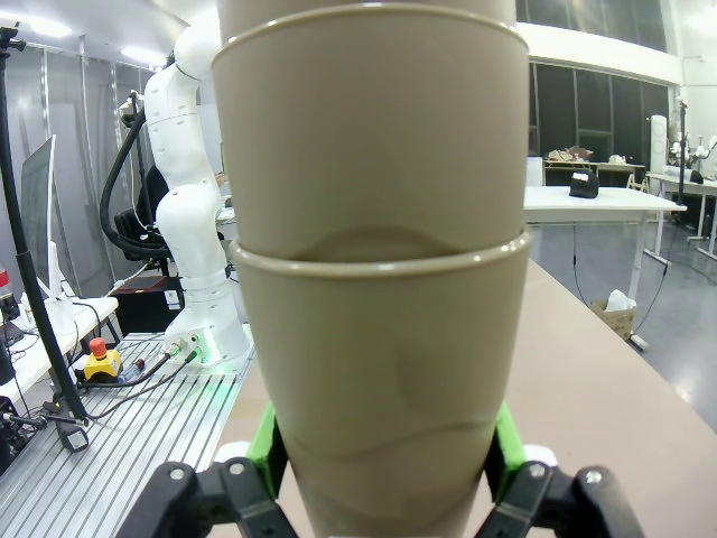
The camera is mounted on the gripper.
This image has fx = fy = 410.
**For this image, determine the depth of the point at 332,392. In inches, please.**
3.2 in

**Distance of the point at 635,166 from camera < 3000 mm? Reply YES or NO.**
NO

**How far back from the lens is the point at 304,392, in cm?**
8.5 cm

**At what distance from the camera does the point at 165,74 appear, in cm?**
61.9 cm

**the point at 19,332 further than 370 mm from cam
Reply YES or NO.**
YES

